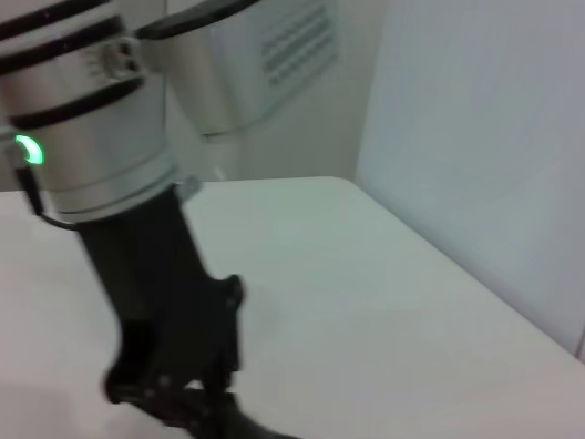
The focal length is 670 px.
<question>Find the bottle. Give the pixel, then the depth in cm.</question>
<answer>can't see any bottle</answer>
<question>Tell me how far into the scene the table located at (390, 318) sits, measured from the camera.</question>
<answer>55.4 centimeters</answer>
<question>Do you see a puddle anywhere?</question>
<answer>no</answer>
